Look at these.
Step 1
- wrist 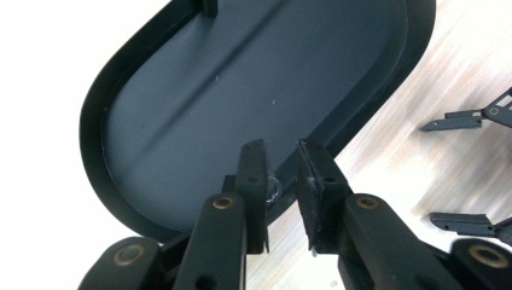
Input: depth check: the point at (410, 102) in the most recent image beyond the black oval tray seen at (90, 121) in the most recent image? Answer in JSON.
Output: {"result": true}
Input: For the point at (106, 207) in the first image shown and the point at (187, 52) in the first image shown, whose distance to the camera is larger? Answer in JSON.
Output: {"result": "point at (187, 52) in the first image shown"}
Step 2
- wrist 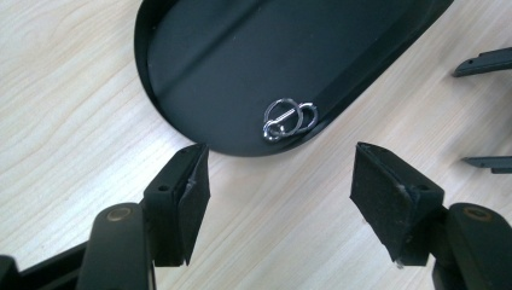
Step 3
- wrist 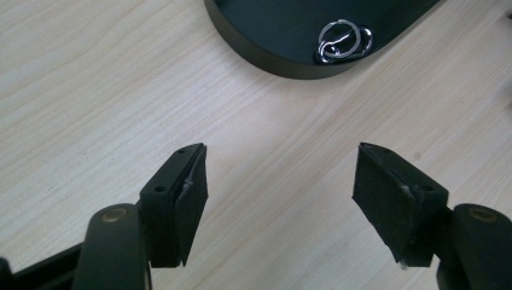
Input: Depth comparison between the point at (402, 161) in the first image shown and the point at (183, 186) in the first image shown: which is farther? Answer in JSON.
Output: {"result": "point at (402, 161) in the first image shown"}
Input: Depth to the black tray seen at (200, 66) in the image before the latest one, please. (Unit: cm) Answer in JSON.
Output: {"result_cm": 20.5}
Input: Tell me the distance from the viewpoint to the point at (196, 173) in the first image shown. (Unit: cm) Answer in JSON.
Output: {"result_cm": 20.3}
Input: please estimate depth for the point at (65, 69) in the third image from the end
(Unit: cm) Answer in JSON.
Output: {"result_cm": 18.8}
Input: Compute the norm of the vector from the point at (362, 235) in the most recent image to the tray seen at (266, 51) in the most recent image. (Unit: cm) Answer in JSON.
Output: {"result_cm": 15.0}
